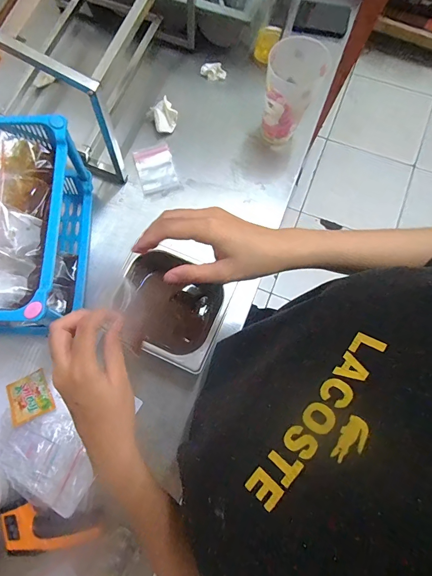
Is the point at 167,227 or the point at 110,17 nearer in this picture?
the point at 167,227

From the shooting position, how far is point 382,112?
1826 millimetres

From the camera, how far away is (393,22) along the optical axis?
5.122ft

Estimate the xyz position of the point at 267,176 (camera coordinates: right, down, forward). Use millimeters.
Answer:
(98, -223, 728)

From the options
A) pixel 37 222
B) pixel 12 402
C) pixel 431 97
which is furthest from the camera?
pixel 431 97

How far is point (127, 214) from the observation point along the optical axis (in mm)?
673

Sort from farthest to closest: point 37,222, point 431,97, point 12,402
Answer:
point 431,97
point 12,402
point 37,222

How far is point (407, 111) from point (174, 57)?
154.5 centimetres

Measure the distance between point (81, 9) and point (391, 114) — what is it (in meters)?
1.597

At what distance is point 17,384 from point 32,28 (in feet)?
2.658

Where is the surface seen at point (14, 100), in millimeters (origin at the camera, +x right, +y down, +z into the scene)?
(-453, -419, 742)

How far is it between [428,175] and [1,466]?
2070mm

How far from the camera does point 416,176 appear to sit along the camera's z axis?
1815 mm

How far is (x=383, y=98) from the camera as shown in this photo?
178.1cm

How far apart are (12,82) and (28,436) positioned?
72.7cm

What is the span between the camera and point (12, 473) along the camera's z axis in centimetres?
50.7

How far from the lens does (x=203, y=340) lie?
1.684 ft

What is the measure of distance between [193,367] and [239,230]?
245 millimetres

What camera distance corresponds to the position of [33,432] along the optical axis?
535 mm

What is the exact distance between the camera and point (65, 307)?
0.600 m

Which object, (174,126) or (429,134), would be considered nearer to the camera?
(174,126)

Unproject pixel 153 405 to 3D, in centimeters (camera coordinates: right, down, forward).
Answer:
(-10.7, 19.6, 57.1)

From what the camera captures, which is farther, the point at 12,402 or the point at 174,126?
the point at 174,126
